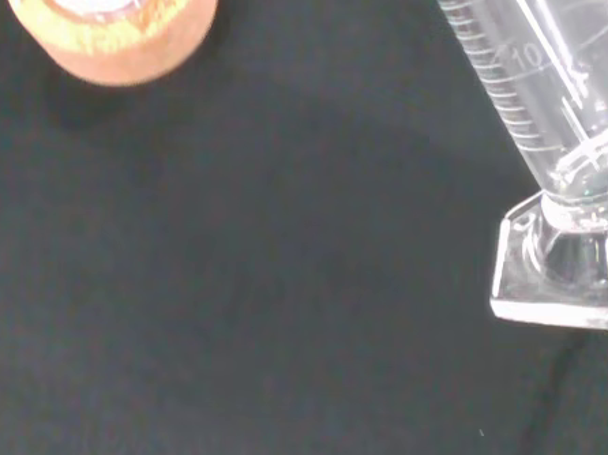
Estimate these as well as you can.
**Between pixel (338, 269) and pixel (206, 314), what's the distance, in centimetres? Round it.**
5

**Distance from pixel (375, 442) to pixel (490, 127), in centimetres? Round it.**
13

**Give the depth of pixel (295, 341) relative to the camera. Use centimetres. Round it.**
31

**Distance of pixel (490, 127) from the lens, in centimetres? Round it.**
32

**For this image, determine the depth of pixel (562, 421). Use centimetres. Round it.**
30

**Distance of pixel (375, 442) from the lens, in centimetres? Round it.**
30

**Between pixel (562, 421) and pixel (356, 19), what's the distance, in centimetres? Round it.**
17

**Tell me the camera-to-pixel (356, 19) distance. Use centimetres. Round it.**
33

